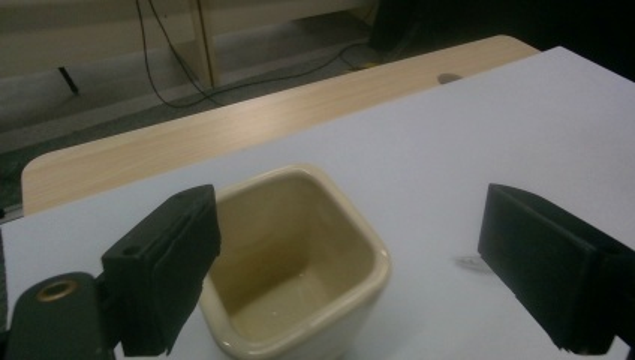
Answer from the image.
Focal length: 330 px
Q: At what distance from the camera does the spot at (575,171) appear? Measure in m. No need to be exact. Number only.
A: 0.36
Q: Tell me the distance from the viewpoint to the spot at (408,275). Measure in m. No need to be exact. Number only.
A: 0.26
Q: Depth of the spot at (379,219) from the viewer? Measure in m. No need to be exact. Number only.
A: 0.29
Q: Estimate the distance that separates the spot at (469,30) and the spot at (408,275). Measure in m. No need to be exact. Number only.
A: 1.32
Q: How far off is the spot at (199,137) from the spot at (156,93)? Measure in m. No need to be exact. Number only.
A: 1.25
Q: How far does the spot at (156,93) lie from the point of view of this shot? Measure in m. No need to be exact. Number only.
A: 1.43
